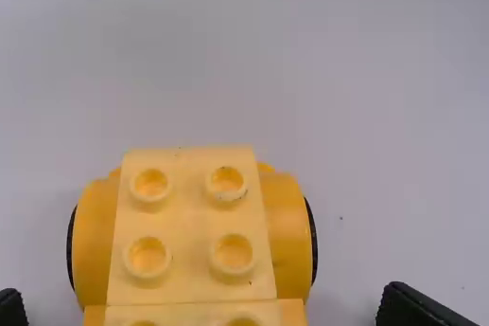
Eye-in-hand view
How far would the fingers have to move in a straight line to touch the yellow car at 192,225? Answer in a sentence. -> It measures 3.0cm.
